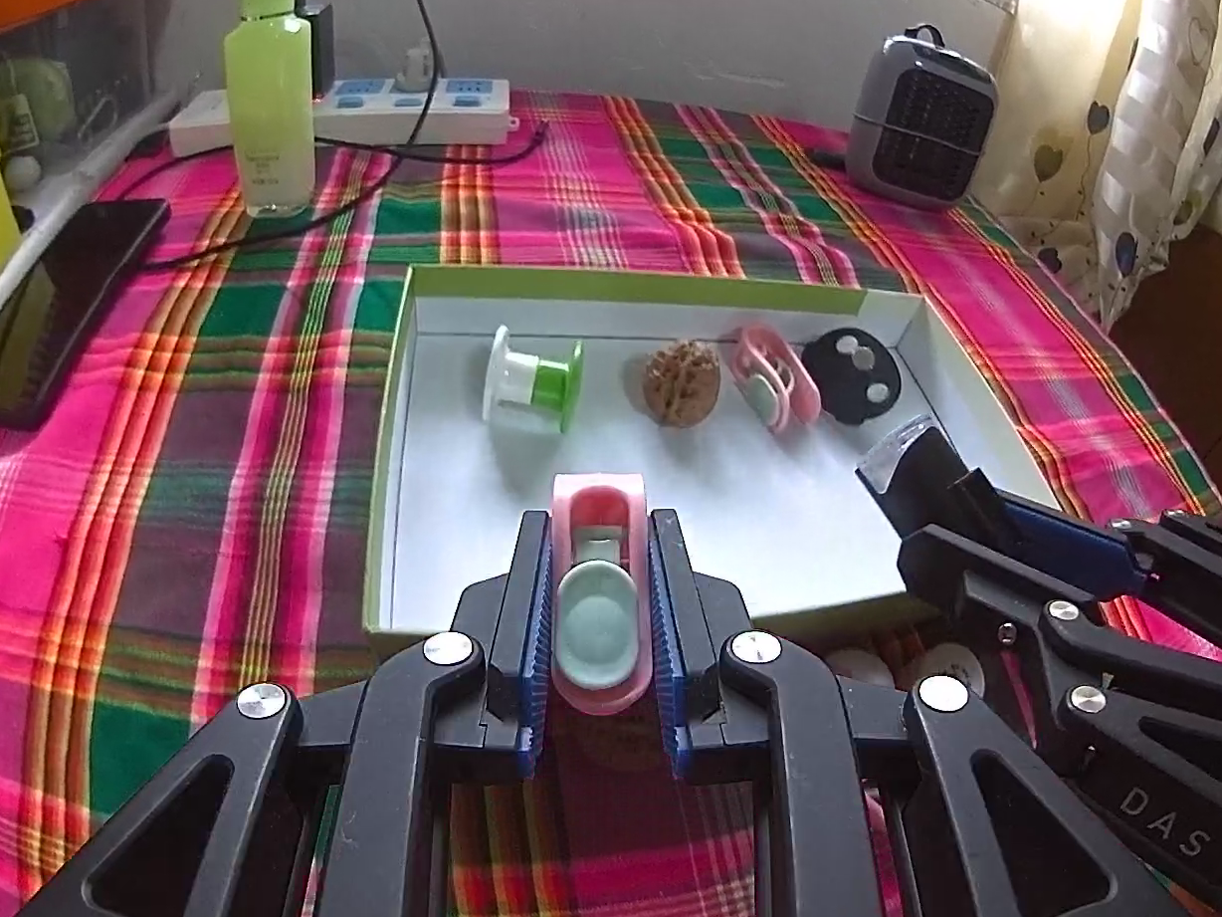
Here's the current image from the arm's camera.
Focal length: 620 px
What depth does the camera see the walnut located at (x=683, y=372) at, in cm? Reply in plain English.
The picture puts the walnut located at (x=683, y=372) at a depth of 21.8 cm.

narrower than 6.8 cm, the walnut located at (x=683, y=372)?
Yep

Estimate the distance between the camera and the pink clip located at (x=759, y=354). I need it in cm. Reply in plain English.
From the lens, the pink clip located at (x=759, y=354) is about 24.6 cm away.

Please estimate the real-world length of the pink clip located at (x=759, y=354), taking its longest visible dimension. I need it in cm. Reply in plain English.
The overall length of the pink clip located at (x=759, y=354) works out to 4.7 cm.

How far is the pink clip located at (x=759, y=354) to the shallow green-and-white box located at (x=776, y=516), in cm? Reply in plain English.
The actual distance between the pink clip located at (x=759, y=354) and the shallow green-and-white box located at (x=776, y=516) is close to 6.8 cm.

